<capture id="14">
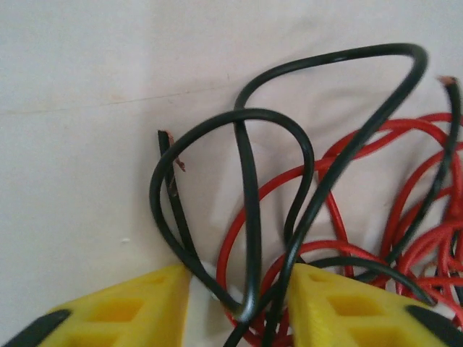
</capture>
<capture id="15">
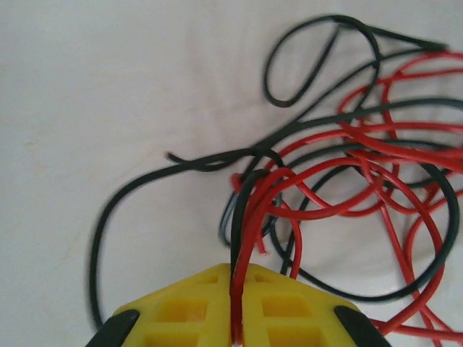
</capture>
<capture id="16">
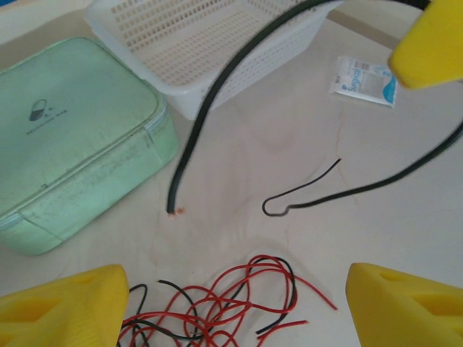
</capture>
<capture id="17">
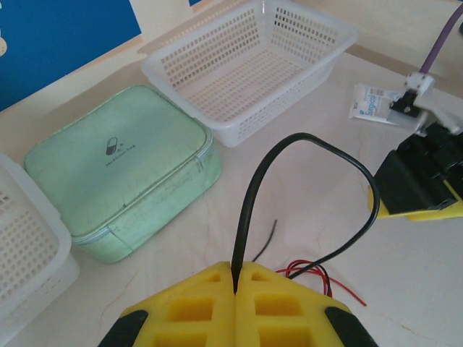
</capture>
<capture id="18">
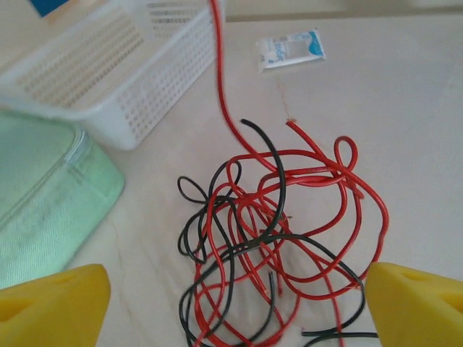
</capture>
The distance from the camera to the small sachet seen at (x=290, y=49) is 46 cm.
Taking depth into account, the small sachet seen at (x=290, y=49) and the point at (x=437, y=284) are 45 cm apart.
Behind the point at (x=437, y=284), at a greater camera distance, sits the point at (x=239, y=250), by 16 cm.
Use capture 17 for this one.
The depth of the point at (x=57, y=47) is 47 cm.
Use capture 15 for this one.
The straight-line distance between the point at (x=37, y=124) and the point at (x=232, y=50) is 10 cm.
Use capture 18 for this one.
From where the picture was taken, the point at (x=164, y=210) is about 33 cm away.
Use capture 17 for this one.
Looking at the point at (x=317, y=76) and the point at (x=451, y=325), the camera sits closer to the point at (x=451, y=325).
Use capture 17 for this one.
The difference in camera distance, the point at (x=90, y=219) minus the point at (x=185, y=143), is -6 cm.
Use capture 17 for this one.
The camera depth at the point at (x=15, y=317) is 34 cm.
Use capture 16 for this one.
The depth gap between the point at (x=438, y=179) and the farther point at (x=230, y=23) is 18 cm.
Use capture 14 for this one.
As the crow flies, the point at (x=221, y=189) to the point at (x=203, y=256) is 2 cm.
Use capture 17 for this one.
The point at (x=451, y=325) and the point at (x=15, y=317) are 52 cm apart.
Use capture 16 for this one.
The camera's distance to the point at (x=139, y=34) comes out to 50 cm.
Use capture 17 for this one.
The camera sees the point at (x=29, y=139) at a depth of 52 cm.
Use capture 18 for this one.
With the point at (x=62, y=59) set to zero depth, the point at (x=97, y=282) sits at -40 cm.
